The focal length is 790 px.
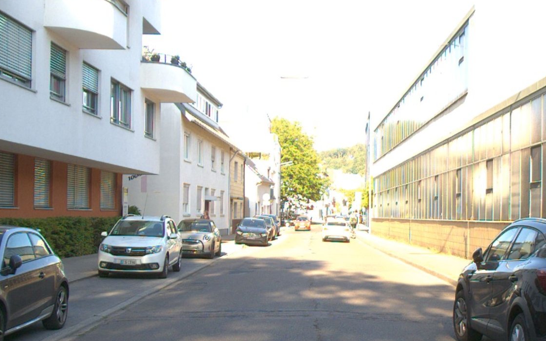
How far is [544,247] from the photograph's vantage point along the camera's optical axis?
754 cm

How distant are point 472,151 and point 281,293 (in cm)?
1377

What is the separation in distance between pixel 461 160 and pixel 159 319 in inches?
768

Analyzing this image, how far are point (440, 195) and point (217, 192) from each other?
2110 centimetres

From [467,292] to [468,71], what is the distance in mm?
19559

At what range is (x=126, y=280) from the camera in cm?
1931

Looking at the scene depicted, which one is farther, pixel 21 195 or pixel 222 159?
pixel 222 159

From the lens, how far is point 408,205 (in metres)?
44.3

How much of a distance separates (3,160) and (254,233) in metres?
20.2

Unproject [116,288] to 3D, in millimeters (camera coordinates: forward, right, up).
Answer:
(17313, -3417, -2467)

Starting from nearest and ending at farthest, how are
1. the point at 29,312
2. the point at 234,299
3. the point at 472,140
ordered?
1. the point at 29,312
2. the point at 234,299
3. the point at 472,140

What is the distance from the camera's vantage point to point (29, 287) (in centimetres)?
984

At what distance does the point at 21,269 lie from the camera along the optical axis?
31.8 ft

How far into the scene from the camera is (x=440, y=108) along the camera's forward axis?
113 feet

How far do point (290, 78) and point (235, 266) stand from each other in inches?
547

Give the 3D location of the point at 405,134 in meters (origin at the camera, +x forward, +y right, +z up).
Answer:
(46.42, 7.85, 2.03)

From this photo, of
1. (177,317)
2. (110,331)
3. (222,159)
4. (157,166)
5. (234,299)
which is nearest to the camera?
(110,331)

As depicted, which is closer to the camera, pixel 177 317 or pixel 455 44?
pixel 177 317

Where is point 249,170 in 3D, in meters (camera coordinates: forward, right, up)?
(75.04, -2.18, -0.02)

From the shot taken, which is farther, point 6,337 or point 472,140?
point 472,140

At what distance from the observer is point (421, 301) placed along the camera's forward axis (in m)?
14.9

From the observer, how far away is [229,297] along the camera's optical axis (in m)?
15.4

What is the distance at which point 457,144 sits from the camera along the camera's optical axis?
30333mm
